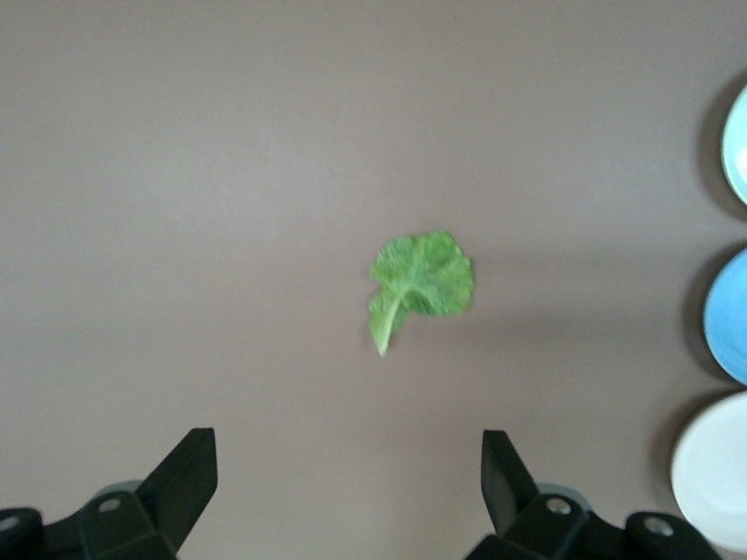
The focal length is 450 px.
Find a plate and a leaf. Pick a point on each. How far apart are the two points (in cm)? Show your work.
Plate: pixel (709, 461), depth ≈ 60.2 cm
Leaf: pixel (424, 277), depth ≈ 57.6 cm
Difference in the image plane ≈ 45.8 cm
Depth difference = 60.2 − 57.6 = 2.6 cm
Total distance = √(difference in the image plane² + depth difference²) = √(45.8² + 2.6²) = 45.9 cm
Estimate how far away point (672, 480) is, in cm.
59.7
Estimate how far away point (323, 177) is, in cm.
57.8
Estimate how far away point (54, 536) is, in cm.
10.2
